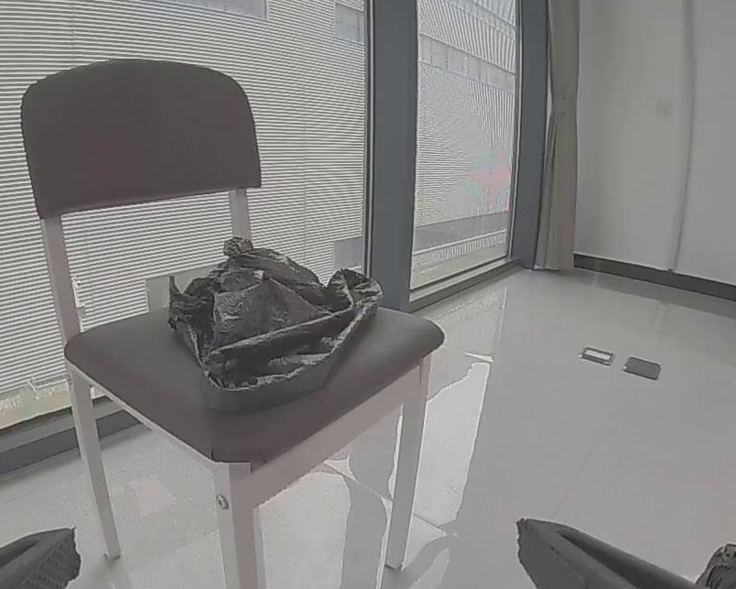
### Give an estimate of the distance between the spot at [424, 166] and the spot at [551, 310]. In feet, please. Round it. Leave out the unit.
3

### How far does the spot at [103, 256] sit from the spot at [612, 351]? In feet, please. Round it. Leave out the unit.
6

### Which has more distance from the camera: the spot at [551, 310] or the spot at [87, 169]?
spot at [551, 310]

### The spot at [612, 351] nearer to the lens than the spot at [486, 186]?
yes

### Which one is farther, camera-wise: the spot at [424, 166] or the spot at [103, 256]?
spot at [424, 166]

